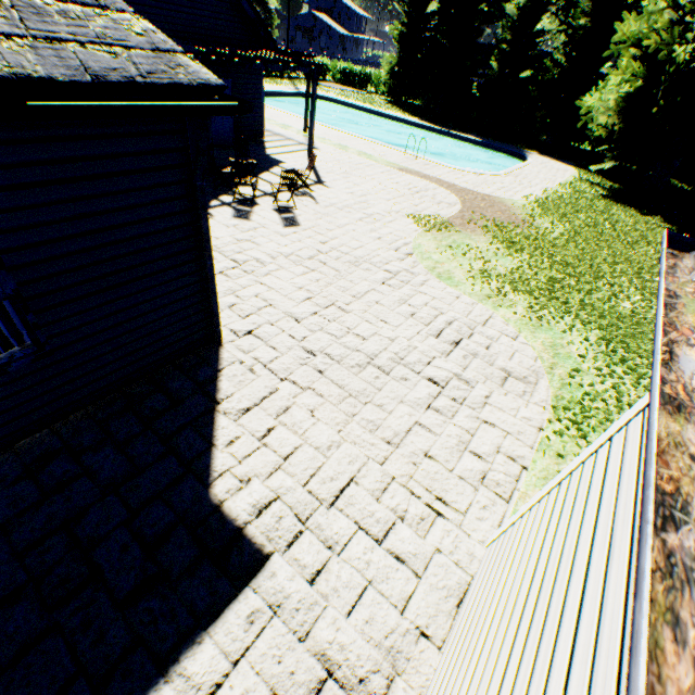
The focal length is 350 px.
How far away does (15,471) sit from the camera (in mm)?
3787

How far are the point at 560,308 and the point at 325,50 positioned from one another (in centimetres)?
8354

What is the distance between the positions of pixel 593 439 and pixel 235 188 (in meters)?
11.2

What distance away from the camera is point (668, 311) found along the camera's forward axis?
1.75 meters

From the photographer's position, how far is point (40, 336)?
3.63 meters

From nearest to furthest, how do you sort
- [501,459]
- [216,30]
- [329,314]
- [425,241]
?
[501,459], [329,314], [425,241], [216,30]

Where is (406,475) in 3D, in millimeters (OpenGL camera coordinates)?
(759, -1637, -4457)

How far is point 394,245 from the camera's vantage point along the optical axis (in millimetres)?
9539

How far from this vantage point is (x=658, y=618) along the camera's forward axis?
0.70 m

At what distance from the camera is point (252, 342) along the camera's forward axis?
5852 mm

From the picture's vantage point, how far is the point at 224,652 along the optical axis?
2.97 m

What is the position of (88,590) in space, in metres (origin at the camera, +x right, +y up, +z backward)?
(-2.34, -2.19, -3.14)

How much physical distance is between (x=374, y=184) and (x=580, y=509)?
13.4 meters

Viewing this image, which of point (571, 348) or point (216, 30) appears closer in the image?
point (571, 348)

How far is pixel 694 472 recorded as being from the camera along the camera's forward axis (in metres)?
1.00

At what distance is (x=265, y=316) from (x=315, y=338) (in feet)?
3.47

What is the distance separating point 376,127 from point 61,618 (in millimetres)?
33221

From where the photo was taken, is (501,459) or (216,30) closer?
(501,459)

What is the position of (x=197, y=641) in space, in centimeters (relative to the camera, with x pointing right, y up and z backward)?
(-130, -253, -299)

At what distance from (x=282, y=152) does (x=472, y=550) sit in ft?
51.8

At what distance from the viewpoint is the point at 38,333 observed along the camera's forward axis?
11.8 feet

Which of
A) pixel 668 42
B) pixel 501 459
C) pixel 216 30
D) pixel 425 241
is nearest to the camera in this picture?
pixel 501 459

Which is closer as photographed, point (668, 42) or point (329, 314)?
point (329, 314)
